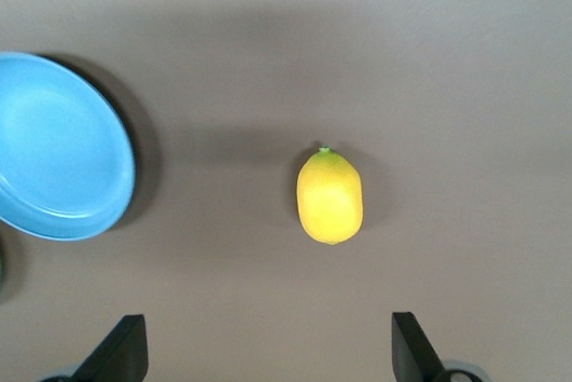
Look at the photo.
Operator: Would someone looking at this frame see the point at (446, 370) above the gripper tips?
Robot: no
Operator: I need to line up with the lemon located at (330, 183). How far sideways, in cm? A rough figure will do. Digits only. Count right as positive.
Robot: +4
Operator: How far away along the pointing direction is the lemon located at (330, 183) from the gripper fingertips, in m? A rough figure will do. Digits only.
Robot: 0.21
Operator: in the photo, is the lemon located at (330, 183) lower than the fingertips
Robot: no
